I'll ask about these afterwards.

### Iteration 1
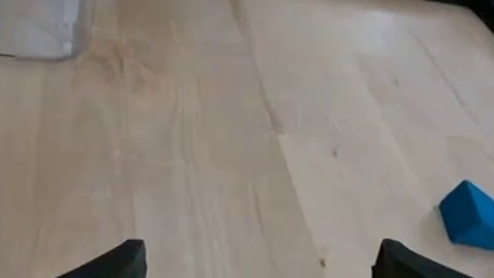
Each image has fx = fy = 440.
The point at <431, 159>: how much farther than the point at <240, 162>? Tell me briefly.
Close to 2.2 in.

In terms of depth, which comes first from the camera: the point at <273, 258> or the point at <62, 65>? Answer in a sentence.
It looks like the point at <273, 258> is nearer.


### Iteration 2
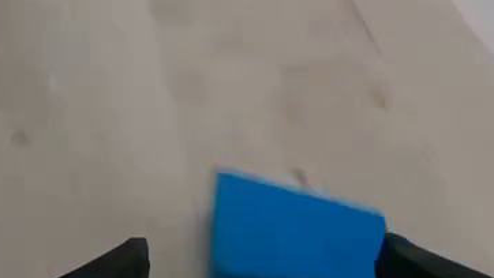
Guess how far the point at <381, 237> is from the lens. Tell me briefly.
5.6 in, roughly.

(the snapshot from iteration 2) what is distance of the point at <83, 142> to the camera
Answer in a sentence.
The point at <83, 142> sits about 6.2 in away.

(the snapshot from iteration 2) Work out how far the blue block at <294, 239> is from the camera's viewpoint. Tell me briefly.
Around 4.9 in.

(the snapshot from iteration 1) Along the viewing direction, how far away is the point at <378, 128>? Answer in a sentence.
That's 12.8 in.

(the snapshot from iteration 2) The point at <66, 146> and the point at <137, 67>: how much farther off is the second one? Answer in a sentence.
The point at <137, 67> is 1.0 in farther back.

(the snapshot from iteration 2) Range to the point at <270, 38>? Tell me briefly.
Approximately 7.8 in.

